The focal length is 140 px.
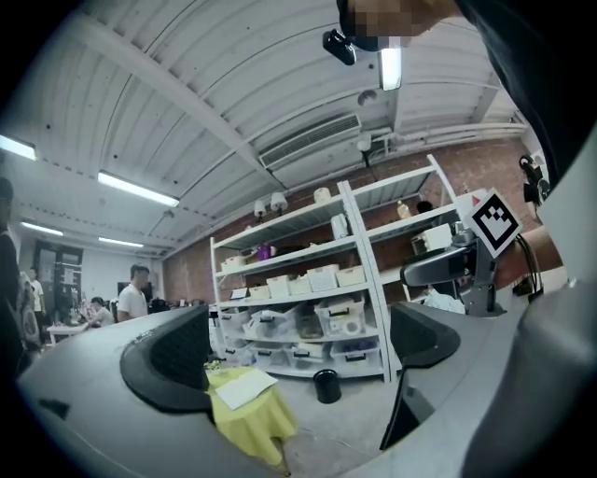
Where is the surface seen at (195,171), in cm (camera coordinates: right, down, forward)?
(-161.0, -100.1, 169.1)

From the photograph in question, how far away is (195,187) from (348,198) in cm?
244.5

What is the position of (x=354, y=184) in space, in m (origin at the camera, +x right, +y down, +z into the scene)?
(0.761, -0.798, 1.948)

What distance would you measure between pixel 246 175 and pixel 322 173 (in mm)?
1231

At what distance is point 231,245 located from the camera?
2.056 m

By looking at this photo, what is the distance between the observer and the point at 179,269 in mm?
3494

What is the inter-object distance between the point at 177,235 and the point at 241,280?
295.7 centimetres

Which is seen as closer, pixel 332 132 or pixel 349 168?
pixel 332 132

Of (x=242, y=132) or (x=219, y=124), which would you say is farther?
(x=242, y=132)

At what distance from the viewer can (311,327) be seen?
1.187m

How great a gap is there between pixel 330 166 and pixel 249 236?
150.4 cm

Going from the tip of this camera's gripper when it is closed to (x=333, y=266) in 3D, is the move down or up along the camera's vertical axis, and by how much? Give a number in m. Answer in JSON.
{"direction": "down", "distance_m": 0.205}

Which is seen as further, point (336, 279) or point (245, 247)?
point (245, 247)

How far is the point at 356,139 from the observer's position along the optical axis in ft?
4.760

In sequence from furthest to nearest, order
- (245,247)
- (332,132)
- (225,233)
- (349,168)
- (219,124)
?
(225,233) > (245,247) > (349,168) > (332,132) > (219,124)

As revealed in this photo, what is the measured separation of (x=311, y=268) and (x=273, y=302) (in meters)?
0.768

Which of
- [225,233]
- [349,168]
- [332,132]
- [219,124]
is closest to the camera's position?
[219,124]

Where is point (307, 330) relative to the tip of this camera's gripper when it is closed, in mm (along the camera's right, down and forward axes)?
(29, 826, 1090)

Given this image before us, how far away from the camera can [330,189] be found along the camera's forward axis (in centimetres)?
206.1

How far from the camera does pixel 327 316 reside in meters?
1.121

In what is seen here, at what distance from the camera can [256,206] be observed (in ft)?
5.908

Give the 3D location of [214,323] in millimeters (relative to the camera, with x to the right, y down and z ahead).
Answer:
(-1486, 1421, 1914)

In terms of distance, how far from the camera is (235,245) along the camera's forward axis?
2.084m

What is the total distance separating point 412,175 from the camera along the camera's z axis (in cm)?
111.8

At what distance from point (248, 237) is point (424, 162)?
285.3 centimetres

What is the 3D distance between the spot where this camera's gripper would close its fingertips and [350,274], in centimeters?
117.0

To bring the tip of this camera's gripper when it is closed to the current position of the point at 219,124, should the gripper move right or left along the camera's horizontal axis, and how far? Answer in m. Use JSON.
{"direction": "left", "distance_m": 0.882}
